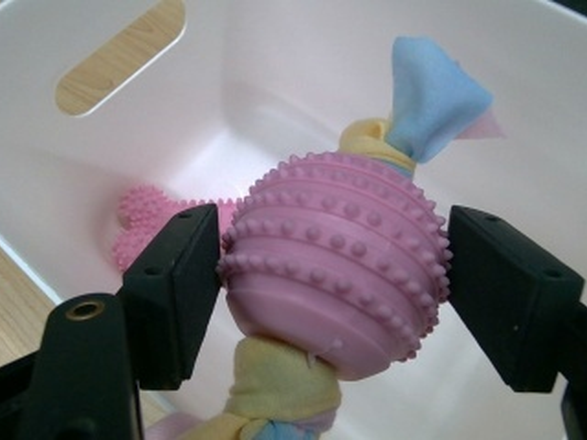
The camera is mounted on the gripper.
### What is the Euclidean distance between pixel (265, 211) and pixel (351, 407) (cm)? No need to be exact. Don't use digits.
Eighteen centimetres.

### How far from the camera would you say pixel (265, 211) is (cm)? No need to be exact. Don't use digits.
Nine centimetres.

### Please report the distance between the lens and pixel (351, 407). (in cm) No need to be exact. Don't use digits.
Twenty-two centimetres.

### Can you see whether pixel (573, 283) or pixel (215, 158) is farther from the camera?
Pixel (215, 158).

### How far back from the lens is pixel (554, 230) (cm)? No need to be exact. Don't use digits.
Twenty-one centimetres.

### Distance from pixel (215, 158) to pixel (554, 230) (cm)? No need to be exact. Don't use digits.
Twenty-two centimetres.

